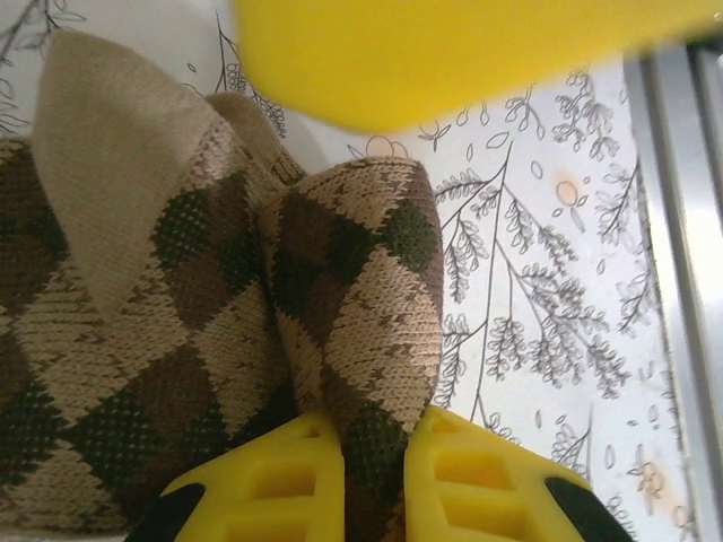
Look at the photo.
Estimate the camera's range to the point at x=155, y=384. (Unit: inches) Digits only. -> 3.0
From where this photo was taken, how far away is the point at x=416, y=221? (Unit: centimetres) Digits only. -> 8.8
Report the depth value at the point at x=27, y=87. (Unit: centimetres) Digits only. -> 10.7
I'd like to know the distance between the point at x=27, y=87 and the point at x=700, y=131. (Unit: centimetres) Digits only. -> 24.1
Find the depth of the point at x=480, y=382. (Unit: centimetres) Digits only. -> 12.6
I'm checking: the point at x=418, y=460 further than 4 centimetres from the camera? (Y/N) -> Y
